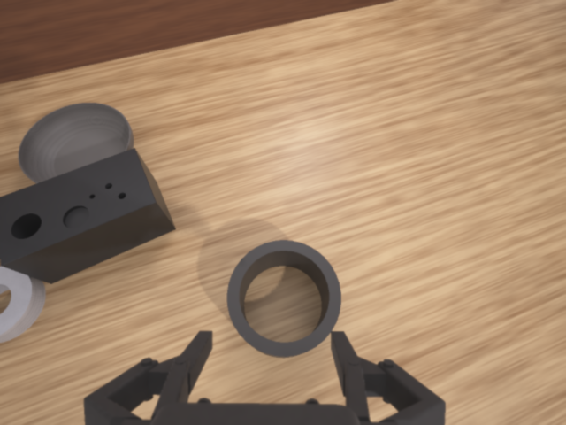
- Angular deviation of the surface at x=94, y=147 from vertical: 90°
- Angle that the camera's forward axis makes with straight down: 26°
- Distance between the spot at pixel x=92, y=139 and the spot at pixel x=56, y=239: 174 mm
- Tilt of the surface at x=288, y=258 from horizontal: 90°
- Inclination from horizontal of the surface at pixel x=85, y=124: 40°
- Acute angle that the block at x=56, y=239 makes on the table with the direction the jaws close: 28°
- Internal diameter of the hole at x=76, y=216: 22 mm
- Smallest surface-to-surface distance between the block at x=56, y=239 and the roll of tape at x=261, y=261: 92 mm
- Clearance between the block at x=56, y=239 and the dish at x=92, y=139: 8 mm
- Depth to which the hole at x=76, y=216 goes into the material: 4 mm
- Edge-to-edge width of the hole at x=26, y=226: 24 mm
